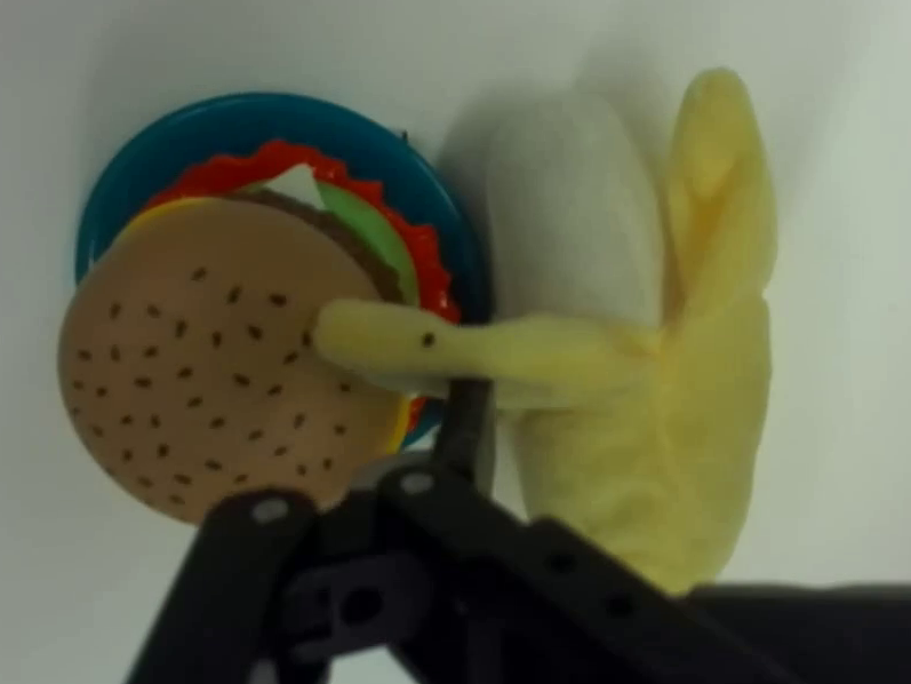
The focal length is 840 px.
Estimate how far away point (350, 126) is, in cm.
19.0
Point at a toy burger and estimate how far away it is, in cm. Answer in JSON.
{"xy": [213, 411], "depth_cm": 15.2}
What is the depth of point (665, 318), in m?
0.17
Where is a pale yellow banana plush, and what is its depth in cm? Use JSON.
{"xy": [634, 396], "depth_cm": 16.6}
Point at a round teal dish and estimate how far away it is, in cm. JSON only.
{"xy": [223, 125], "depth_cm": 19.0}
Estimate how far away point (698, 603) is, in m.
0.10
